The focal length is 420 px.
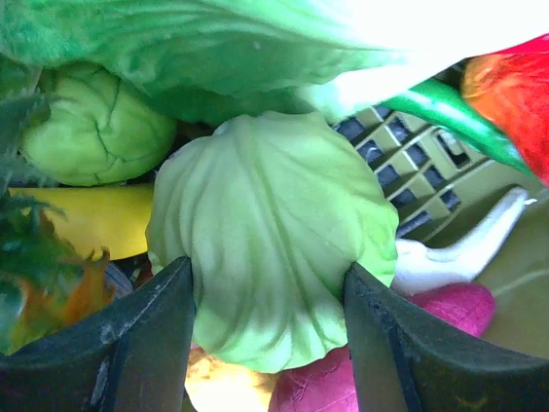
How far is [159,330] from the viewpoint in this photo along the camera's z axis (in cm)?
8.4

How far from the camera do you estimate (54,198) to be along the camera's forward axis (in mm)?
160

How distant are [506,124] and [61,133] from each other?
167 millimetres

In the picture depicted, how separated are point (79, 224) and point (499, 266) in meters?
0.190

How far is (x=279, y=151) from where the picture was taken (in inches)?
5.36

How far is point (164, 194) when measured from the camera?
0.142m

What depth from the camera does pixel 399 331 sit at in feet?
0.269

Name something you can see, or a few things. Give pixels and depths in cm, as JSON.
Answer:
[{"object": "pale cabbage", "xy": [270, 201], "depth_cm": 13.1}]

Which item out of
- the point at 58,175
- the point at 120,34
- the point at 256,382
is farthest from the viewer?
the point at 256,382

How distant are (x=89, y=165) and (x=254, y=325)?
0.294 feet

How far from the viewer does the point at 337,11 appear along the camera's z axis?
0.333 ft

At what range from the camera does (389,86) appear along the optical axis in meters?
0.154

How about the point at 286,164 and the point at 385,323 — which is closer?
the point at 385,323

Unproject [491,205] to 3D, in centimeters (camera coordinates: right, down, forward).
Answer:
(11.2, 0.0, 21.6)

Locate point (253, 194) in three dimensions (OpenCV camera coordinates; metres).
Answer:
(-0.006, -0.004, 0.131)

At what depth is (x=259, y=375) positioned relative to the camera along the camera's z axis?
0.197 meters

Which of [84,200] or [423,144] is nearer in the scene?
[84,200]

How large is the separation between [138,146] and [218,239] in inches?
2.42
